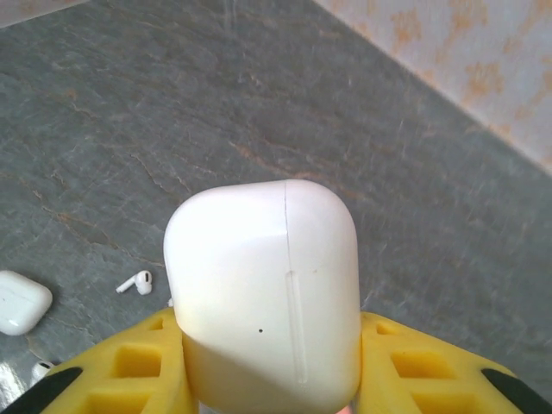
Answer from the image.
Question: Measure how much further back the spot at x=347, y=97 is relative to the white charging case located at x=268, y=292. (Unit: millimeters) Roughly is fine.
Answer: approximately 414 mm

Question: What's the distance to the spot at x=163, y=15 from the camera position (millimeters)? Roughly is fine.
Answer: approximately 530 mm

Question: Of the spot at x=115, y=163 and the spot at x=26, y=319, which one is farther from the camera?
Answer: the spot at x=115, y=163

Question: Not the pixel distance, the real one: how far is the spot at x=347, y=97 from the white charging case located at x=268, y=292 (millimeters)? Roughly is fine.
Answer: approximately 459 mm

